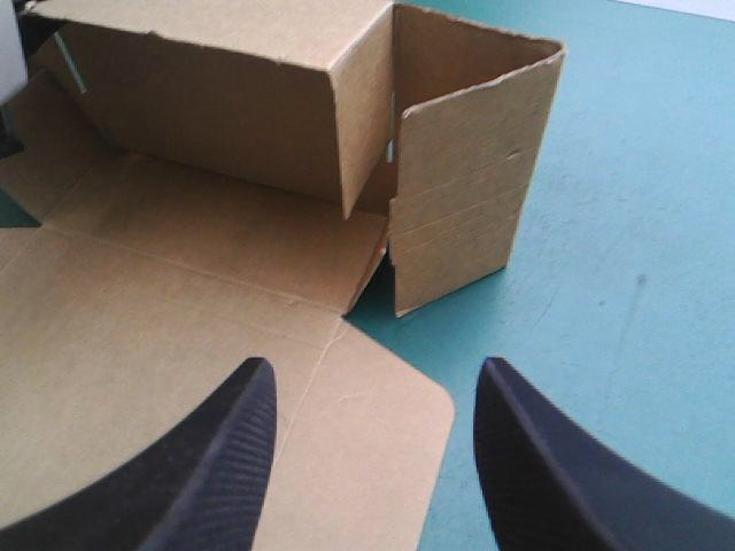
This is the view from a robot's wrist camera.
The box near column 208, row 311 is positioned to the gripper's left.
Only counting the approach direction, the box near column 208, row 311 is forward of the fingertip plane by 11 in.
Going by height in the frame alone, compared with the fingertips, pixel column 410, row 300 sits higher.
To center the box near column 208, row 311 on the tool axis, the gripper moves 5 in to the left and 5 in down.
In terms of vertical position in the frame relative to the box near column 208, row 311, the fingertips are further down.
